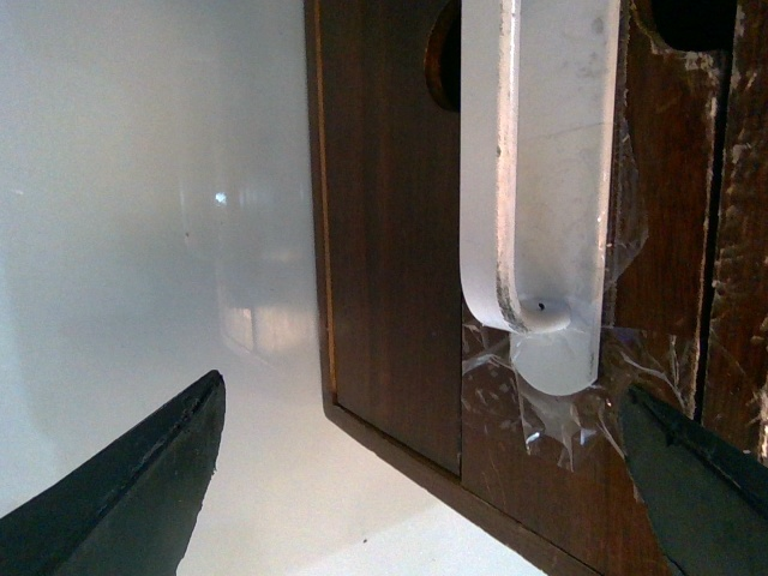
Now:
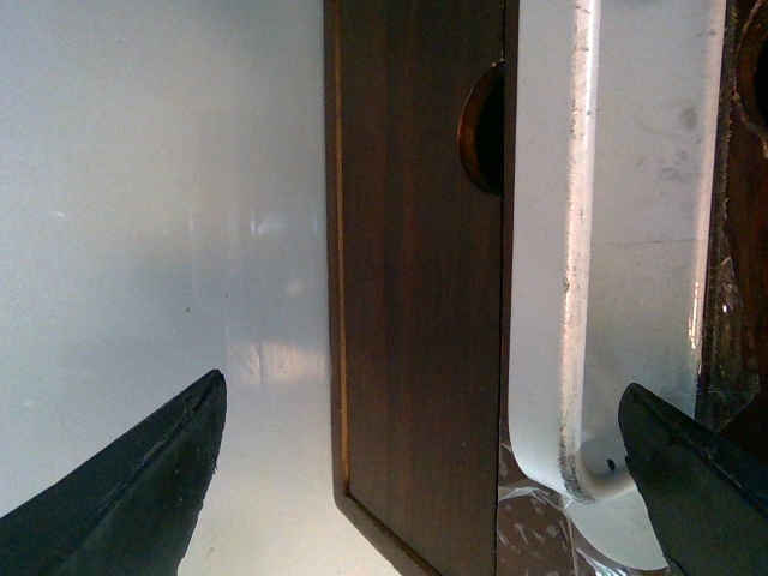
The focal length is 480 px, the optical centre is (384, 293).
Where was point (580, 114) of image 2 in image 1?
[507, 15]
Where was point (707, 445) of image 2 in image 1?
on the gripper
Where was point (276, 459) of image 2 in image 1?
[270, 374]
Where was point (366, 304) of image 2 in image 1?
[348, 229]
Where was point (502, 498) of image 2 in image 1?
[465, 371]
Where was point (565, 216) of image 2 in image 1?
[497, 97]
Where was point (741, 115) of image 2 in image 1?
[636, 21]
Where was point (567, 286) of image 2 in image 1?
[499, 152]
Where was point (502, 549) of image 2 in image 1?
[466, 414]
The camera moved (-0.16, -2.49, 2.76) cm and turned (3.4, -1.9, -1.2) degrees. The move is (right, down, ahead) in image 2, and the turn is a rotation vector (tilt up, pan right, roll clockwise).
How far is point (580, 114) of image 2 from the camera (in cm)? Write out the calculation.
Same point in image 1: (507, 15)
Lens distortion: small
Corrected for the turn = (507, 15) rotated by (-3.4, 1.9, 1.2) degrees = (525, 52)
Parallax in y = 52 - 114 = -62 px
Pixels from centre = 52 - 293 = -241 px
Depth = (focal length * move down - pixels from centre * move ahead) / parallax = (480 * (-2.49) - (-241) * 2.76) / (-62) = (-1195.2 - (-665.16)) / (-62) = -530.04 / (-62) = 8.5 cm
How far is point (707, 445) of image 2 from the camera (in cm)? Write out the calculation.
Same point in image 1: it moves with the camera, so can't triangulate
Depth ~ 8.1 cm
